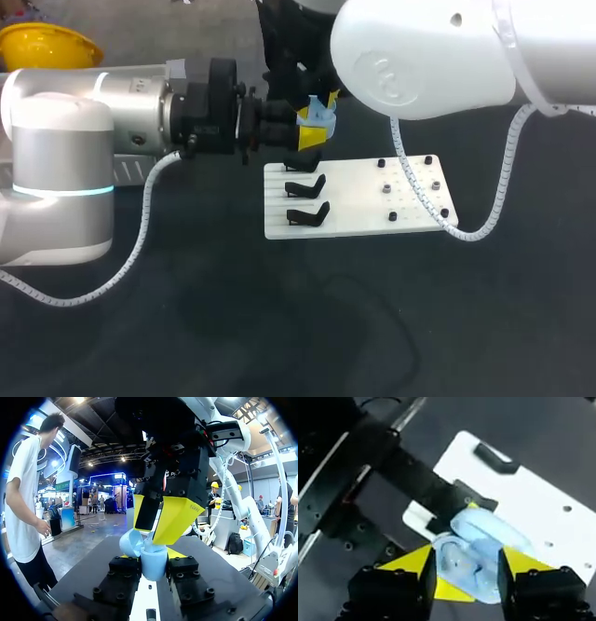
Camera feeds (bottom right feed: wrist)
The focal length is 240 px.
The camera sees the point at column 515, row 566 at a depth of 3.7in.
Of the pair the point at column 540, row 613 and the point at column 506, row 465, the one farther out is the point at column 506, row 465.
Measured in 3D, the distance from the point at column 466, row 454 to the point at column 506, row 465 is 2.3in.
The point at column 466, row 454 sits 13.3in from the camera.
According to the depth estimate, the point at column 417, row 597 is 3.1in from the camera.
